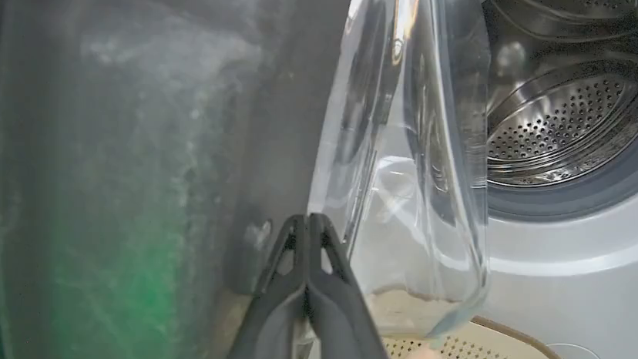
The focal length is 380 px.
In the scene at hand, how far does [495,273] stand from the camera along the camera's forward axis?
0.538 metres

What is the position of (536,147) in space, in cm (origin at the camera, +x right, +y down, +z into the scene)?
(29.2, -4.3, 50.8)

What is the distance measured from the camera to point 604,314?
1.694 ft

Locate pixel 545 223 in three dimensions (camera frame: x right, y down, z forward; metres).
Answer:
(0.311, 0.060, 0.513)

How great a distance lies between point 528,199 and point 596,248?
0.109 m

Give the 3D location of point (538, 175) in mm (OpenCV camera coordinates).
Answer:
(299, -5, 514)

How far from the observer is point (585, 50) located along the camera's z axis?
463mm

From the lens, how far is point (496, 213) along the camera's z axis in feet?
1.731

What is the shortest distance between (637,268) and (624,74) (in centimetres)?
25.0

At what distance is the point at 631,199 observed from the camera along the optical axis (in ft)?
1.529

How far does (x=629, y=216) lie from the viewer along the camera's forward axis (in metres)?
0.472

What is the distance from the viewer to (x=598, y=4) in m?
0.435

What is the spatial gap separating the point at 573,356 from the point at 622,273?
6.76 inches

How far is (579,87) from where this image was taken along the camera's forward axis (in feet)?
1.559

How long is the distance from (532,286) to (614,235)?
4.97 inches

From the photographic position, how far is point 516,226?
52.6 centimetres

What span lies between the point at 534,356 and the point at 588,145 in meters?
0.313
